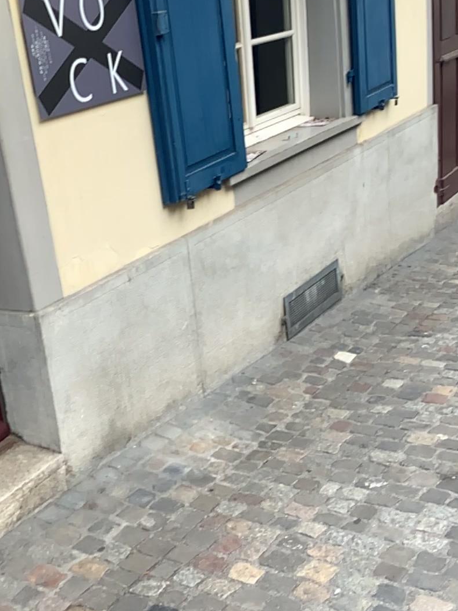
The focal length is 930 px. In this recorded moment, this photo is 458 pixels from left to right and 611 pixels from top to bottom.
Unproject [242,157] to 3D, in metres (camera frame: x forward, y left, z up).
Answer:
(4.18, -0.06, 0.66)

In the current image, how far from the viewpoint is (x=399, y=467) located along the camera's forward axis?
129 inches

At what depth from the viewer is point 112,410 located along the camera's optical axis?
343 centimetres

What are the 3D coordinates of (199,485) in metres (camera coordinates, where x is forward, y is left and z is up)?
(3.20, 0.10, -0.62)

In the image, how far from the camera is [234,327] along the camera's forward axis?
4159 mm

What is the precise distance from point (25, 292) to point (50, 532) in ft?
2.51

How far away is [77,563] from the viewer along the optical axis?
2740 millimetres

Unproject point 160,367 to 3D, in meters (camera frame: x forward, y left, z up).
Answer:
(3.66, 0.27, -0.24)

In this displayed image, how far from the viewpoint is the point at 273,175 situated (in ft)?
14.7

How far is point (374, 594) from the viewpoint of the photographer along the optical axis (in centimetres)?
254

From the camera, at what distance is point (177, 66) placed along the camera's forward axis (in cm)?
357

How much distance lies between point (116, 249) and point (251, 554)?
4.05ft

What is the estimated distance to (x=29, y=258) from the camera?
2.95 m

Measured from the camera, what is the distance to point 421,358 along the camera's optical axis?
4.35m
